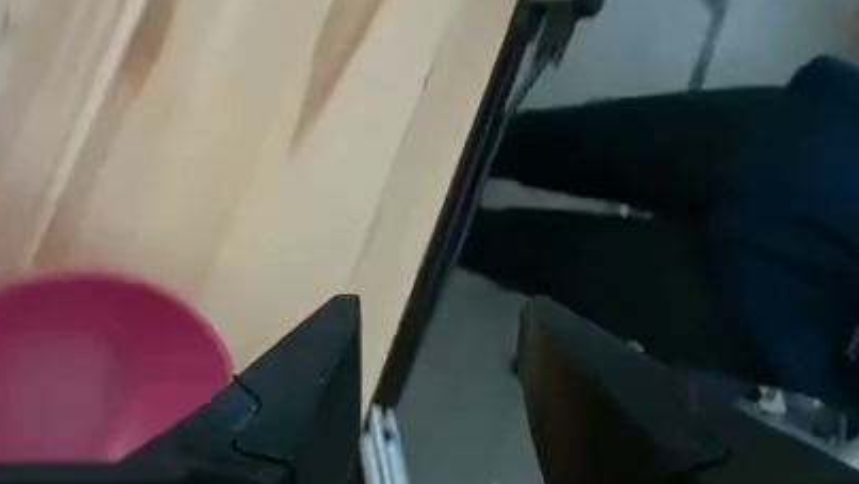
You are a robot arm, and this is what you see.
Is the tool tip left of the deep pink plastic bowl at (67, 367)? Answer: no
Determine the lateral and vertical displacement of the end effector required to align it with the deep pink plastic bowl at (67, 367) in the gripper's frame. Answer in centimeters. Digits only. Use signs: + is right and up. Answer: [-16.4, -12.7]
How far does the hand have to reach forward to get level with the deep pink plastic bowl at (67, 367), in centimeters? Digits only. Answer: 18.8
